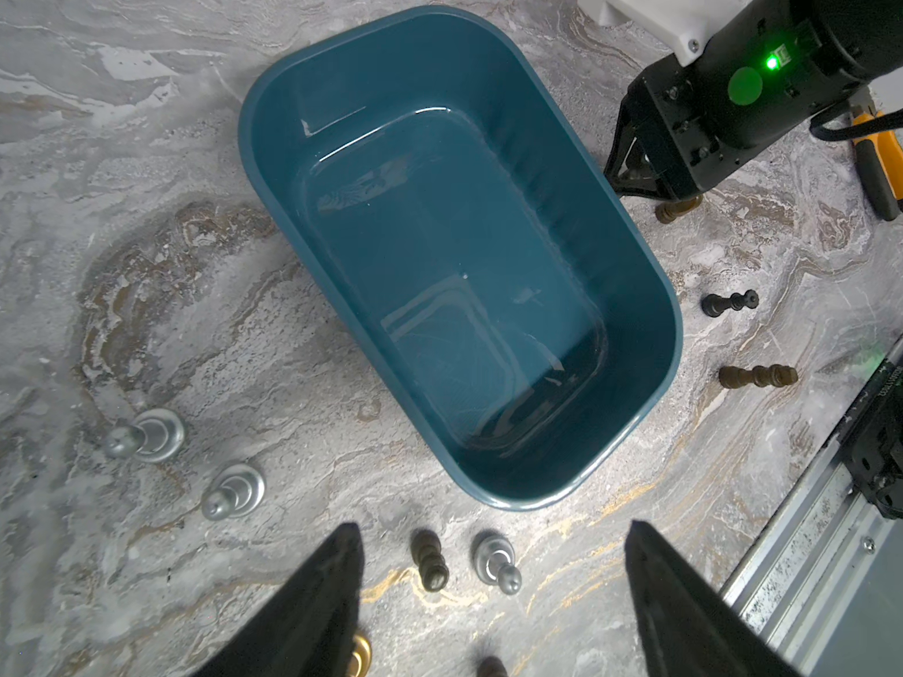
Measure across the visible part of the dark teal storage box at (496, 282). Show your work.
True size: about 23.9 cm
Endpoints: (331, 39), (611, 450)
Apparent size = sqrt((611 - 331)^2 + (450 - 39)^2) = 497 px
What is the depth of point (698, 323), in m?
0.314
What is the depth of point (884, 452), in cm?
33.4
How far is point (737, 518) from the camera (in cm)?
29.5
